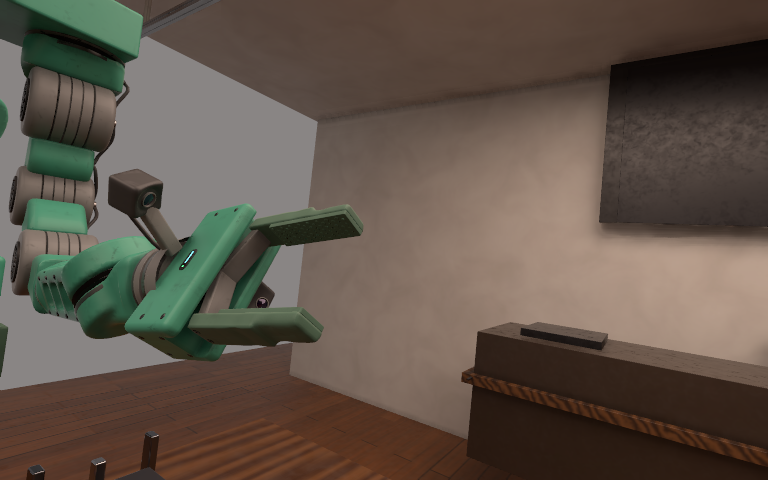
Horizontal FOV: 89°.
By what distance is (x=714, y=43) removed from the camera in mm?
2247

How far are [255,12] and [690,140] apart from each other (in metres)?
2.729

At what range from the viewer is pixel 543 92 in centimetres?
293.3

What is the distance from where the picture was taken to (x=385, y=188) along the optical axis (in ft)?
11.984

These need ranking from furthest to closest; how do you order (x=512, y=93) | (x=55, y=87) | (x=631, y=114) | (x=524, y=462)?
(x=512, y=93)
(x=631, y=114)
(x=524, y=462)
(x=55, y=87)

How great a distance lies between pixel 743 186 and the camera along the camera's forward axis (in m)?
2.146

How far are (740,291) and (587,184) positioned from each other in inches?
40.93

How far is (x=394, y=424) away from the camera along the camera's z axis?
10.299ft

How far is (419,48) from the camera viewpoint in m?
2.617

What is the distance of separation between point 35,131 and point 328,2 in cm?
200.5

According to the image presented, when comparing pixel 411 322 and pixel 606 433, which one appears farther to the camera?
pixel 411 322

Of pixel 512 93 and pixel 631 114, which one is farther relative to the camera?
pixel 512 93

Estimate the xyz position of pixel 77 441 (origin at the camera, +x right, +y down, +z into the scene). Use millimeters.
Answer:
(-1902, 1251, 2415)

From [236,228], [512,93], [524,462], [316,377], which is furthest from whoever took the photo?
[316,377]

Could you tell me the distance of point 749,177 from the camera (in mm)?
2136

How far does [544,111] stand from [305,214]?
307.8cm

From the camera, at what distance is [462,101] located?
329.8cm

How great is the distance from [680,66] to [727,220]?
3.177 feet

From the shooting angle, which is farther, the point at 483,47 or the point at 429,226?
the point at 429,226

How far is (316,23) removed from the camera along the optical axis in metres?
2.451

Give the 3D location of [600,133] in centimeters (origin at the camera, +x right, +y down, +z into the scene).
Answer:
(149.8, -73.7, 269.2)

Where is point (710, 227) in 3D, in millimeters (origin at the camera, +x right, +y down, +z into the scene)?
(1945, -74, 2318)

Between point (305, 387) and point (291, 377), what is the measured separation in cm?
31.9
